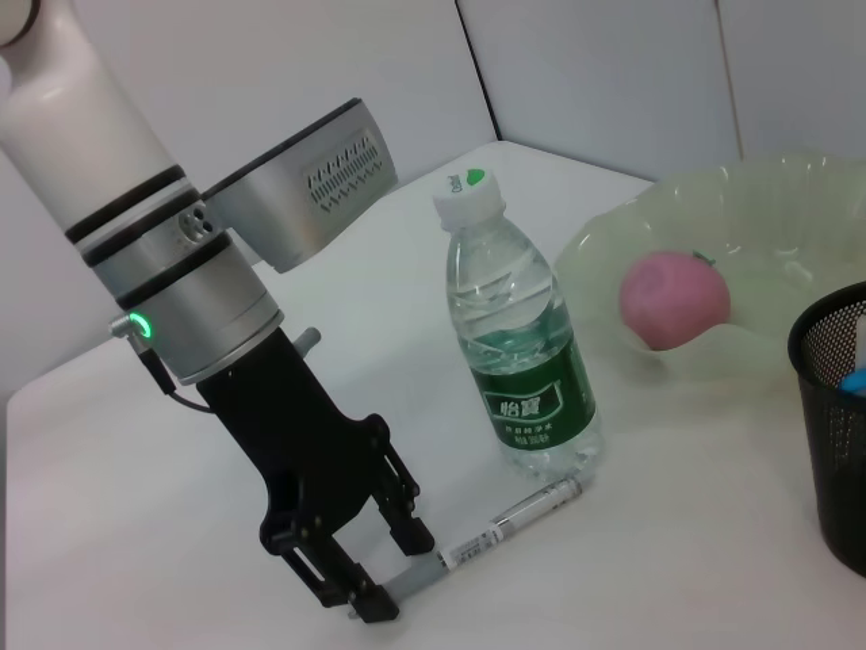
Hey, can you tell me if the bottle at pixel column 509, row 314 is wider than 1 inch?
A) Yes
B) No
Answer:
A
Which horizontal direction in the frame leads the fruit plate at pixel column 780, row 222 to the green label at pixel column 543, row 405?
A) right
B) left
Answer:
B
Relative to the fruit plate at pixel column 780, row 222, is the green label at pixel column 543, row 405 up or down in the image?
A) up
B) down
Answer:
B
